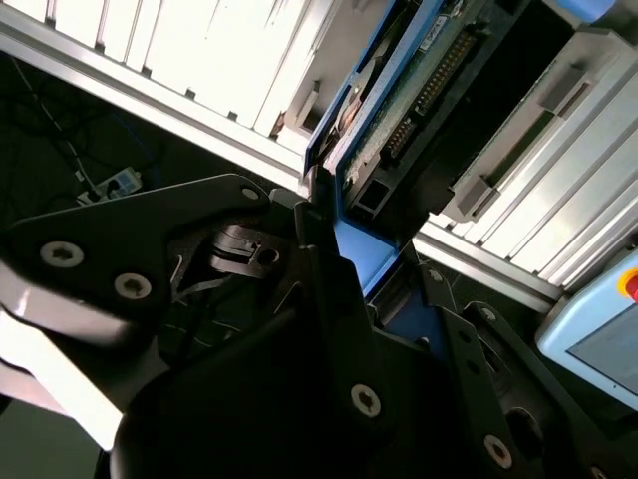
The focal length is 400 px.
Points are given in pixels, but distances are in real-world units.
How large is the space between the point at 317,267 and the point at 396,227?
0.168 feet

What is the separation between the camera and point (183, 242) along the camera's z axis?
90 millimetres

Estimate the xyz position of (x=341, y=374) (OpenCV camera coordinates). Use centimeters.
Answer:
(0.4, 2.4, 6.9)

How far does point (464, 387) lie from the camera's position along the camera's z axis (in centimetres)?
8.1

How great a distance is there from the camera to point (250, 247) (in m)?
0.108

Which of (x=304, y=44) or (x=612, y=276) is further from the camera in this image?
(x=612, y=276)

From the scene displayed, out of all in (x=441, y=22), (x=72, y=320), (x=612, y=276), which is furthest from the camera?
(x=612, y=276)

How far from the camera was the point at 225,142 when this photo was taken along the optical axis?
14.31 inches

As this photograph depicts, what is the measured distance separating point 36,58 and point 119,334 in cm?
37.0

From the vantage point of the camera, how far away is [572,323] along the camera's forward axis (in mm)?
422

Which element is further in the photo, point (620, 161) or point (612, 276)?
point (612, 276)

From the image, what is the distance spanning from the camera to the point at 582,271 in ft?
1.413

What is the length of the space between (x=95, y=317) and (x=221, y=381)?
23 millimetres

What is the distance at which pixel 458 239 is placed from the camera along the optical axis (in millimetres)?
413

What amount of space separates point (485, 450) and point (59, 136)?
4.801 feet

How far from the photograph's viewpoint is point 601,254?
418 mm

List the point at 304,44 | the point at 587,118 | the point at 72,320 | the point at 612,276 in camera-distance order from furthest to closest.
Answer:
the point at 612,276 → the point at 587,118 → the point at 304,44 → the point at 72,320

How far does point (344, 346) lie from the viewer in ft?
0.245

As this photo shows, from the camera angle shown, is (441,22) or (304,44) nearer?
(441,22)

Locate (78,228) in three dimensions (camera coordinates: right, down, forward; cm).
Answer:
(-4.5, -0.2, 7.4)

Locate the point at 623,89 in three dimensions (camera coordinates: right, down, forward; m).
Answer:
(0.261, -0.127, 0.334)

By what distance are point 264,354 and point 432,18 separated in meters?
0.116

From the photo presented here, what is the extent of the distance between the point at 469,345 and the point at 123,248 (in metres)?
0.080
